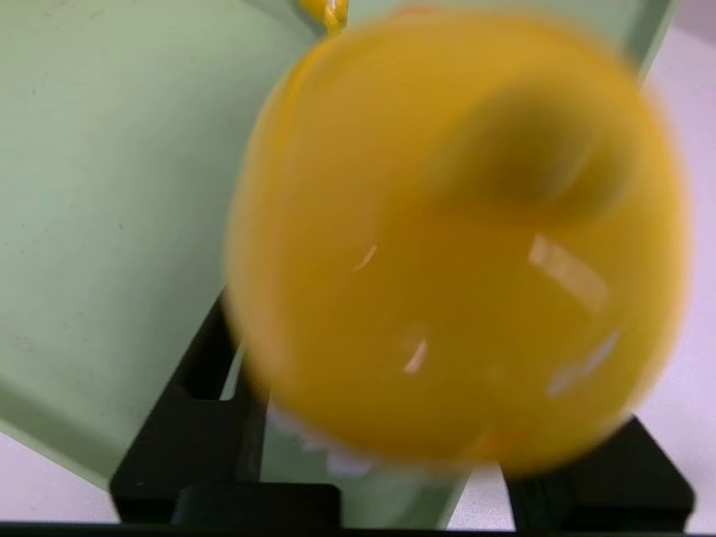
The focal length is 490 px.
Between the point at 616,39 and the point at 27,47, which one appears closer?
the point at 27,47

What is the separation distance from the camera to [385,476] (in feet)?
0.47

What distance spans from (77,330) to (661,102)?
0.21 m

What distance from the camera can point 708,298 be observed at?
16.9cm

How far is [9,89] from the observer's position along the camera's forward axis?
15.4cm

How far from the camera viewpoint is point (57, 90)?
0.512 feet

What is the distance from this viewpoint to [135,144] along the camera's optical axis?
0.15 meters

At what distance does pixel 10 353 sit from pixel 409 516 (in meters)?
0.13

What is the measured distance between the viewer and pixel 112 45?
0.528 feet

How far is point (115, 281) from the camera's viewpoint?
14.7cm

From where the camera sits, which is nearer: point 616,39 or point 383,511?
point 383,511

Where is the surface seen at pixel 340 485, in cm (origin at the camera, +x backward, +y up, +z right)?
(-14.3, -6.5, -0.5)

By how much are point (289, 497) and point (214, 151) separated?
123mm

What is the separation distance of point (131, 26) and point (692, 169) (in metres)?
0.20

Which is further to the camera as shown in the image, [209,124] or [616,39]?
[616,39]

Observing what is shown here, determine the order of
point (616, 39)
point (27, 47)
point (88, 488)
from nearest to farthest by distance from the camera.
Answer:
1. point (88, 488)
2. point (27, 47)
3. point (616, 39)

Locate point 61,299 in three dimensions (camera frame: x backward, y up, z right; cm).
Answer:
(-14.4, -1.0, -9.2)

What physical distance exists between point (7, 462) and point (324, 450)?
0.307 feet

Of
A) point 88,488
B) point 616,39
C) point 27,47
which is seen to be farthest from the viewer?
point 616,39

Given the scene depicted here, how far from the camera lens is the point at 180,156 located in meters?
0.16

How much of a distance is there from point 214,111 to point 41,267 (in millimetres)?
75

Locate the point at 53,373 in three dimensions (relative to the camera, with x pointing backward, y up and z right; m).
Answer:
(-0.139, -0.032, -0.092)

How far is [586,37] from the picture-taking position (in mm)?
175
